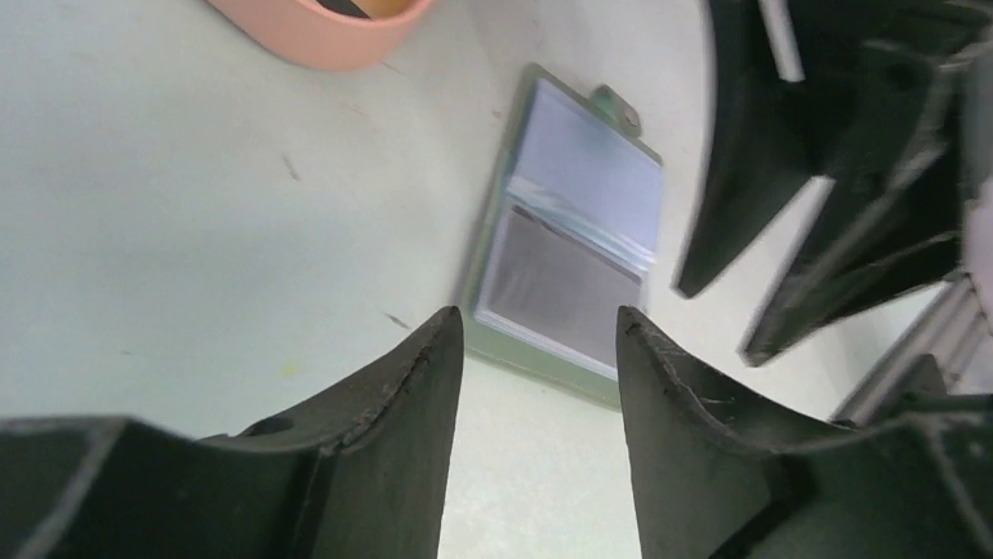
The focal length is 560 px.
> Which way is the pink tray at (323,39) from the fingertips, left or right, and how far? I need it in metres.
left: 0.077 metres
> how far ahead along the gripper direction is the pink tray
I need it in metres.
0.102 metres
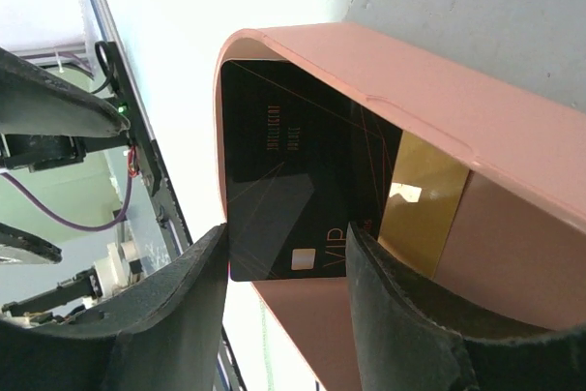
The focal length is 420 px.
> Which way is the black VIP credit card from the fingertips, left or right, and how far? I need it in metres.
right: 0.007 metres
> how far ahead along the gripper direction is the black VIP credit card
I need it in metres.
0.013 metres
